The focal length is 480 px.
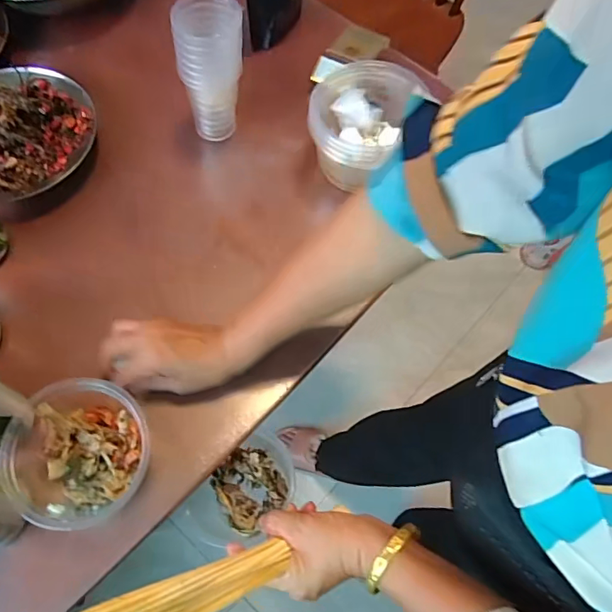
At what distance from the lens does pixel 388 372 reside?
4.093ft

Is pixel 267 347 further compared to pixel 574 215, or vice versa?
pixel 267 347

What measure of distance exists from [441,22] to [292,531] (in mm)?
1284

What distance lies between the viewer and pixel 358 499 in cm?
106.2

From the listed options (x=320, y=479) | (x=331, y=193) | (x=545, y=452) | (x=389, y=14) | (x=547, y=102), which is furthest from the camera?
(x=389, y=14)

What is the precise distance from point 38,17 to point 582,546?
32.12 inches

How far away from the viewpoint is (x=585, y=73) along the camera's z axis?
0.711ft

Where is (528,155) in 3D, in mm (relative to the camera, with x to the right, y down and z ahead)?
(103, -69, 251)

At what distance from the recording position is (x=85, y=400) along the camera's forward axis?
1.296ft

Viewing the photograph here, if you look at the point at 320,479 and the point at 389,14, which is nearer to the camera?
the point at 320,479

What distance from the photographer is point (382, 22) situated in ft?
4.174

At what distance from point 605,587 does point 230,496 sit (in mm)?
312

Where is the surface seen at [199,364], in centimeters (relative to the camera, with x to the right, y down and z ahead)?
(-9.4, 5.2, 40.5)

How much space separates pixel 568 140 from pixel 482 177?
0.156 ft

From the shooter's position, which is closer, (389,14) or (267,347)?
(267,347)

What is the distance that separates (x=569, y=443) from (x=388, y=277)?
0.534 ft

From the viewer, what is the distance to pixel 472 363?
127.1 cm

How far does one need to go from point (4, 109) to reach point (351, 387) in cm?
93.3

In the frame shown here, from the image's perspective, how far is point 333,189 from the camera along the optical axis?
580 mm

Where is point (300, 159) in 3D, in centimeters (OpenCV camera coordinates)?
(-1.1, -16.9, 59.0)

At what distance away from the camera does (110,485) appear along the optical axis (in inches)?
14.35

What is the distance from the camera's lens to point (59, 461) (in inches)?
15.28

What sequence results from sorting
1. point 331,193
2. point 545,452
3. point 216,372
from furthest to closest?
1. point 331,193
2. point 216,372
3. point 545,452
